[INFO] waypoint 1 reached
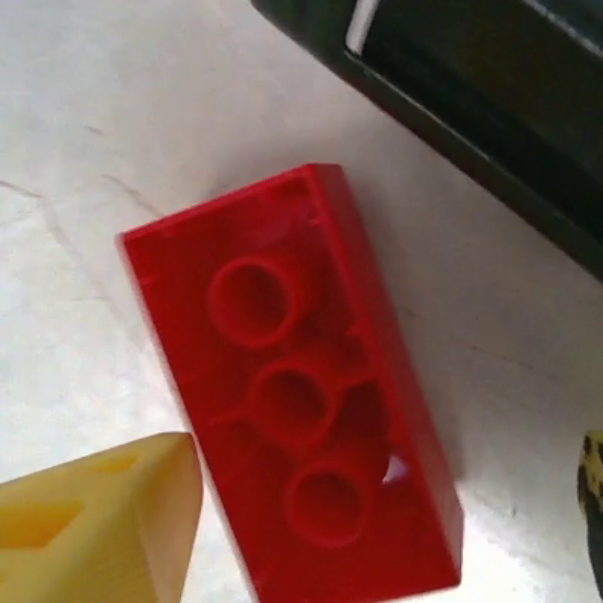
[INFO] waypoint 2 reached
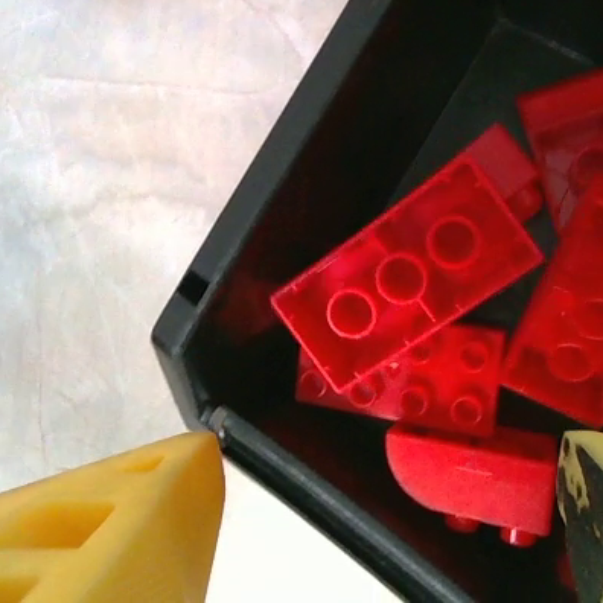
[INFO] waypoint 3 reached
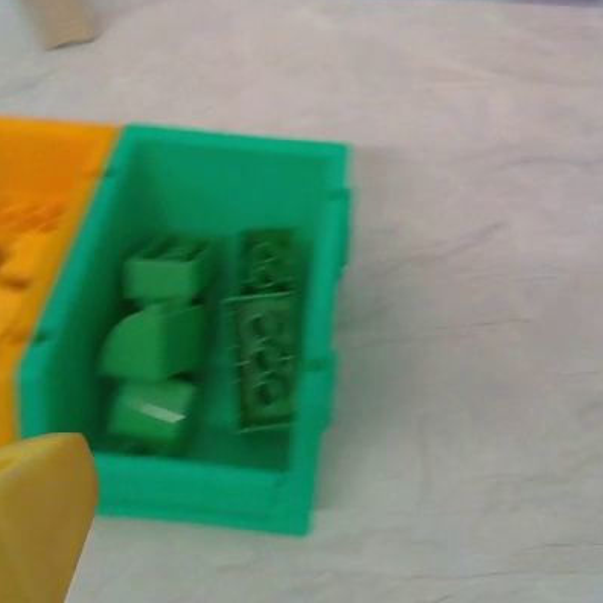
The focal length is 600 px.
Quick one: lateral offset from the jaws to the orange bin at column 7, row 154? Compared with the fingertips, the orange bin at column 7, row 154 sits off to the side by 20.3cm left.
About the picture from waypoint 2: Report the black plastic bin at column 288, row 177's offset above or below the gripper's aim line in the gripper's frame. In the wrist camera image, the vertical offset of the black plastic bin at column 288, row 177 from the gripper's pointing line is 2.4cm up.
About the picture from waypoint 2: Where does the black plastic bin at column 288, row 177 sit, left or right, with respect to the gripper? In the photo, the black plastic bin at column 288, row 177 is found to the left of the gripper.
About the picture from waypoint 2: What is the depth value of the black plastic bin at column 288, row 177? The picture puts the black plastic bin at column 288, row 177 at a depth of 13.8cm.
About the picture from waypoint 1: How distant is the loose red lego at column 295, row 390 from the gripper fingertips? The Euclidean distance from the gripper fingertips to the loose red lego at column 295, row 390 is 1.9cm.
